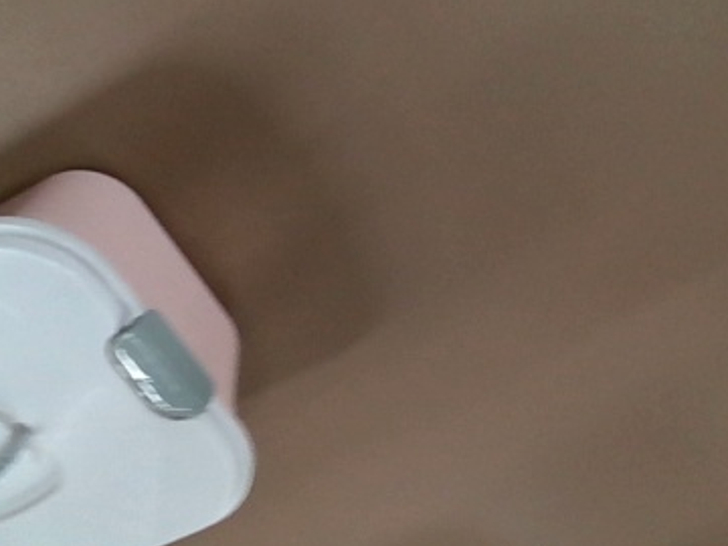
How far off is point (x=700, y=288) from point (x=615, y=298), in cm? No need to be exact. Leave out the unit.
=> 6
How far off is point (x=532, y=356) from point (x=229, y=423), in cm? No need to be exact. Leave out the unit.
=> 26
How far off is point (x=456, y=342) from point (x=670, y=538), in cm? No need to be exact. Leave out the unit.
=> 30
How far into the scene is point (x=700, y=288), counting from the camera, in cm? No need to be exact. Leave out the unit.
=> 58
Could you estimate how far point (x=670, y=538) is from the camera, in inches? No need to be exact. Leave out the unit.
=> 28
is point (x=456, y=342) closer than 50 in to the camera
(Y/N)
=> Y
